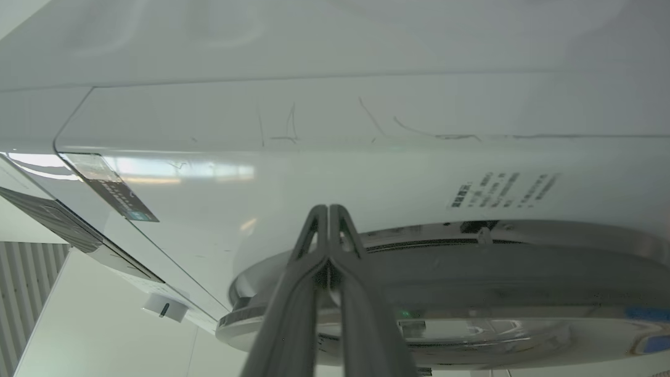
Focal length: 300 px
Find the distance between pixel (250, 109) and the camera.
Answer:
About 15.7 centimetres.
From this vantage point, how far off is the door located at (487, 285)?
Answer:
About 16.0 centimetres.
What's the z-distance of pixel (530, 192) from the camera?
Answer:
About 16.3 centimetres.
